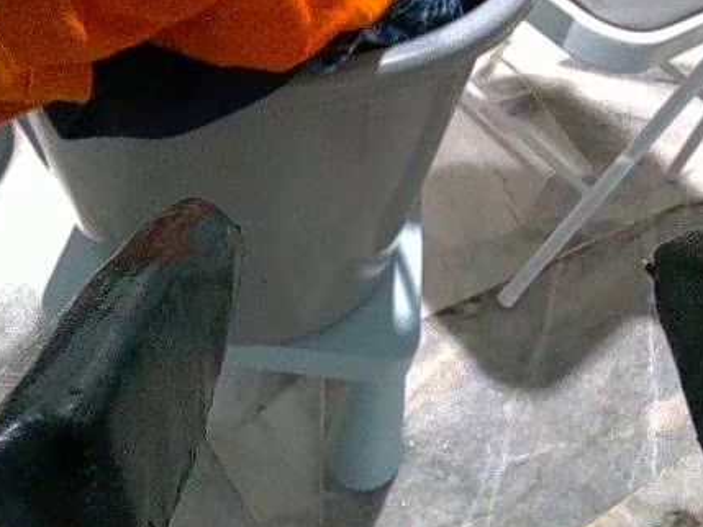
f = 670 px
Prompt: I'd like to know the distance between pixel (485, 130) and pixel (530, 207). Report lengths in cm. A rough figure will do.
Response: ~16 cm

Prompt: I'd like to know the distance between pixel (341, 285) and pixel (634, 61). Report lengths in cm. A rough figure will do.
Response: ~36 cm

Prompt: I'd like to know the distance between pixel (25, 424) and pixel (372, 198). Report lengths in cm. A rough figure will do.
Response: ~34 cm

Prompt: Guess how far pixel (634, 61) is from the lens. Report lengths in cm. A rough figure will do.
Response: Pixel (634, 61) sits about 60 cm away.

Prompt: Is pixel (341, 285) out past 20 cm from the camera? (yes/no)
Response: Yes.

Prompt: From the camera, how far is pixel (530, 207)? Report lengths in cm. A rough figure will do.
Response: It's roughly 100 cm from the lens.

